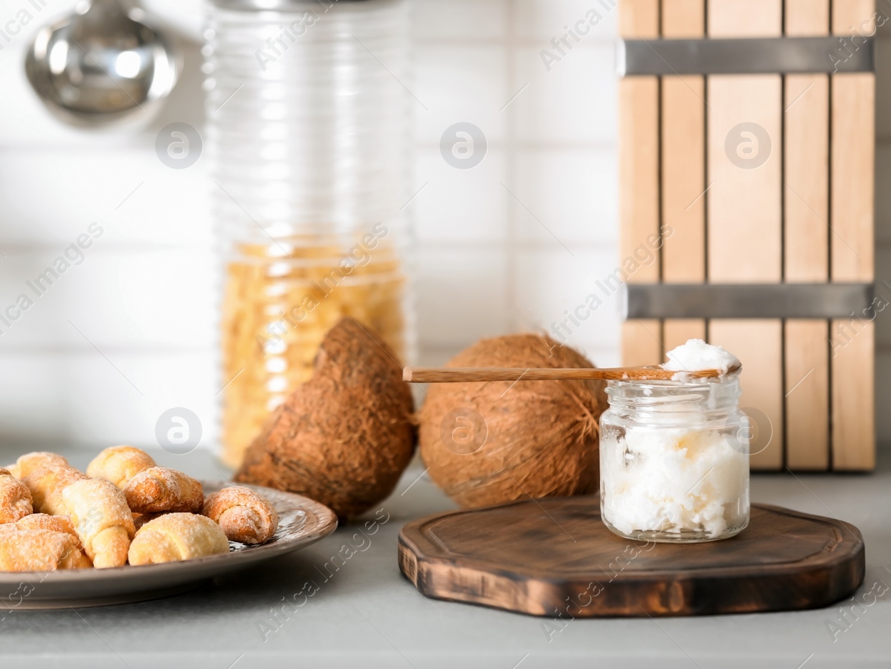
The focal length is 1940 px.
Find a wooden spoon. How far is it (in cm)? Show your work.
Pixel: (552, 372)
Endpoints: (404, 375), (739, 370)
Size in pixels = sqrt((739 - 404)^2 + (375 - 370)^2) = 335 px
Physical size ≈ 13.9 cm
Depth = focal length * physical size / size in pixels = 1940 * 13.9 / 335 = 80.5 cm
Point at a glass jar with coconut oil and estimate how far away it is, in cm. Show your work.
Pixel: (675, 459)
Endpoints: (674, 381), (676, 541)
Size in pixels = sqrt((676 - 674)^2 + (541 - 381)^2) = 160 px
Physical size ≈ 6.5 cm
Depth = focal length * physical size / size in pixels = 1940 * 6.5 / 160 = 78.8 cm
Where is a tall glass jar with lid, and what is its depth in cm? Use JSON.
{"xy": [304, 162], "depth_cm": 98.6}
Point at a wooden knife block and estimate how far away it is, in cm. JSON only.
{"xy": [756, 196], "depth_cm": 94.6}
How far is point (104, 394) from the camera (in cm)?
104.8
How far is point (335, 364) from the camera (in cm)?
87.4
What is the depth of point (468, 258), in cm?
103.1
